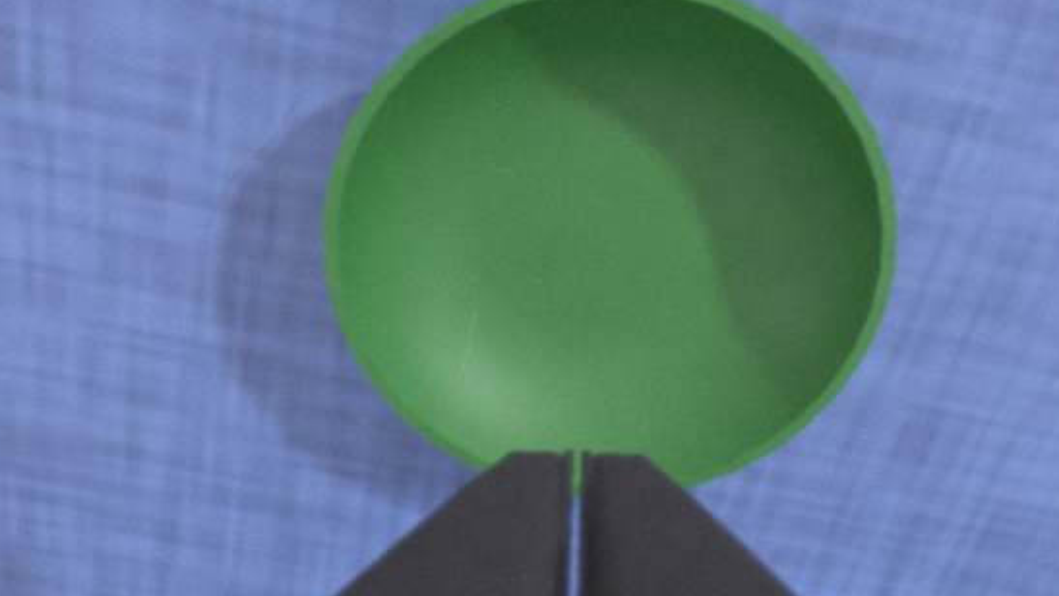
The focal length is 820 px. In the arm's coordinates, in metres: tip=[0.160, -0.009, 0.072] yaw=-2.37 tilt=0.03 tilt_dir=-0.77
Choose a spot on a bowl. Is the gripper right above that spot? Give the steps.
Bowl: at (610, 227)
Where the gripper would land: (586, 180)
Offset right in the picture ≈ 0.006 m
Offset up in the picture ≈ -0.011 m
Picture right, in the arm's axes = (cos(yaw), sin(yaw)) = (cos(-2.37), sin(-2.37)) = (-0.717, -0.697)
Picture up, in the arm's axes = (-sin(yaw), cos(yaw)) = (0.697, -0.717)
Move = offset right × picture right + offset up × picture up = 0.006 × (-0.717, -0.697) + (-0.011) × (0.697, -0.717) = (-0.012, 0.004) m
Goal = tip + move = (0.160, -0.009) + (-0.012, 0.004) = (0.148, -0.005) m
Distance to move = √((-0.012)² + 0.004²) = 0.013 m
Lined up (within 0.02 m)? 0.013 < 0.02, so yes
